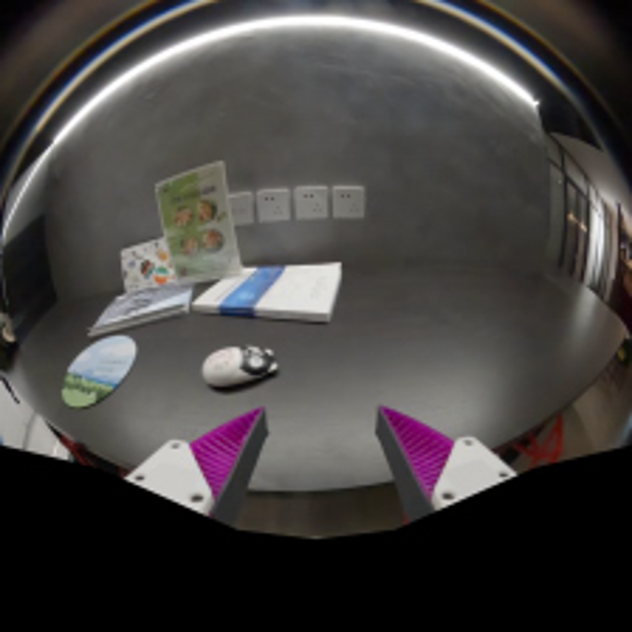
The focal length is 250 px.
I need to know: is point (323, 229) nearer the camera than point (500, 393) is?

no

From the camera, how far is the dark table at (396, 354)? Round it.

14 inches

At which pixel can you see an upright card, and how far away, in inches?

(196, 218), 22 inches

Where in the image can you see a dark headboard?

This photo doesn't show any dark headboard.

